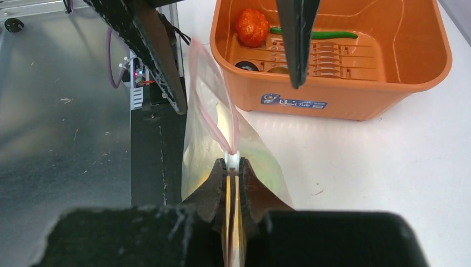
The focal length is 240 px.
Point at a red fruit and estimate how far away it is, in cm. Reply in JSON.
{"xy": [252, 26], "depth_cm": 52.2}
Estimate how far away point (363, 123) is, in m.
0.52
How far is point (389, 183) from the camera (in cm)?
46.8
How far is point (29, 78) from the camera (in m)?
0.58
